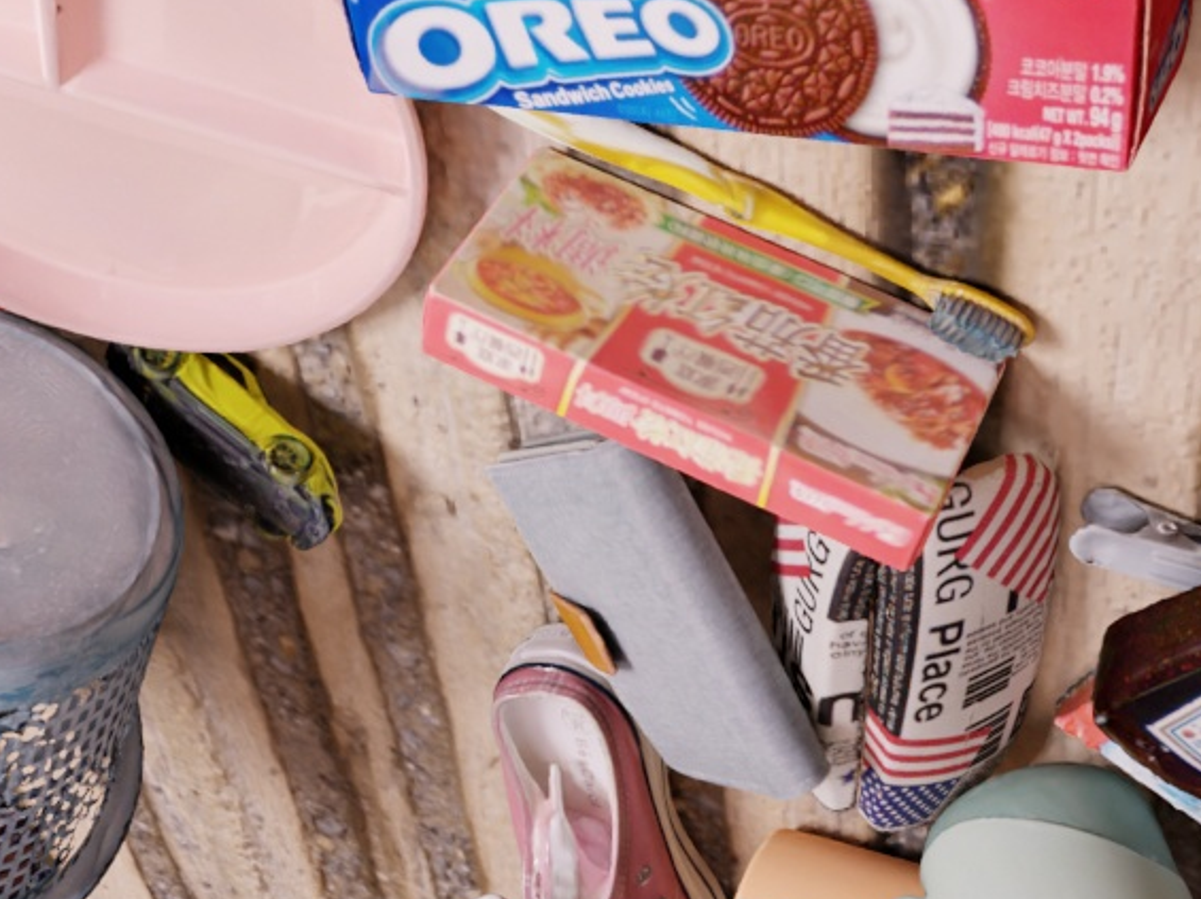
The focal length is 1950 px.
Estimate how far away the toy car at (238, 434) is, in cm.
70.0
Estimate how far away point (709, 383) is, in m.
0.54
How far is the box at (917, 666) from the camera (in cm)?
62.9
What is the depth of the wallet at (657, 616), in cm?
64.4
